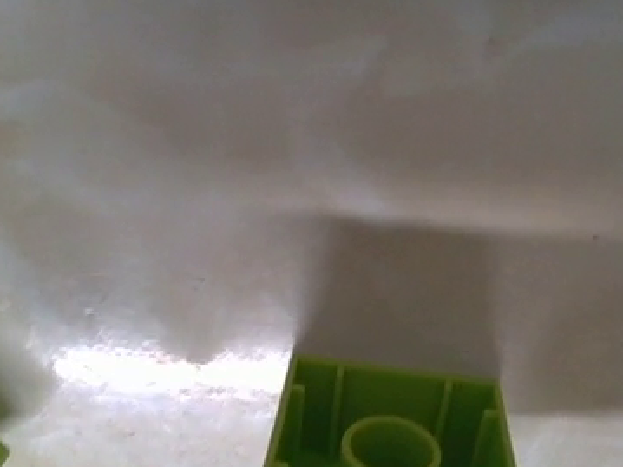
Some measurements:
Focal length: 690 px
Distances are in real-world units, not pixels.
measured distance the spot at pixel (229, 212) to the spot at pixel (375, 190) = 2 cm
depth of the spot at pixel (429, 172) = 9 cm
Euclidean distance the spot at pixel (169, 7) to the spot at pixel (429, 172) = 4 cm
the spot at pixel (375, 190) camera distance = 9 cm
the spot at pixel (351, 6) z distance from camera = 8 cm
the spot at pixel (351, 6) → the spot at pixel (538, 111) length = 3 cm
